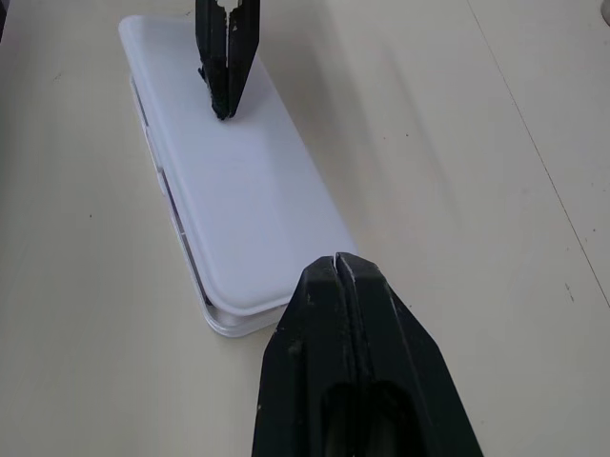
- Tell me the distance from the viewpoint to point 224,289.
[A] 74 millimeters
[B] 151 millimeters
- [B] 151 millimeters
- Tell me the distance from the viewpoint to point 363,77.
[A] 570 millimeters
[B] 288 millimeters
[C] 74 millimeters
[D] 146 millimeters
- [B] 288 millimeters
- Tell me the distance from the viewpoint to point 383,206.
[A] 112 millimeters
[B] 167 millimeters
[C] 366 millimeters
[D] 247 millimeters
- [D] 247 millimeters
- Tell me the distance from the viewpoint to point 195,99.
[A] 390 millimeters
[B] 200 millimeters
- [B] 200 millimeters
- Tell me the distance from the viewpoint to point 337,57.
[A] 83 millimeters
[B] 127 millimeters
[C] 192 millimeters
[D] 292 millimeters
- [D] 292 millimeters
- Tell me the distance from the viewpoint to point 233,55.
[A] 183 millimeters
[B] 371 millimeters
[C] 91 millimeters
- [A] 183 millimeters
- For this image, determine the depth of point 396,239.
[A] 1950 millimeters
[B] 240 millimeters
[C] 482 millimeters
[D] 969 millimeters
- [B] 240 millimeters
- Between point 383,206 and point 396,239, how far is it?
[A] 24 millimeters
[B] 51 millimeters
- [A] 24 millimeters
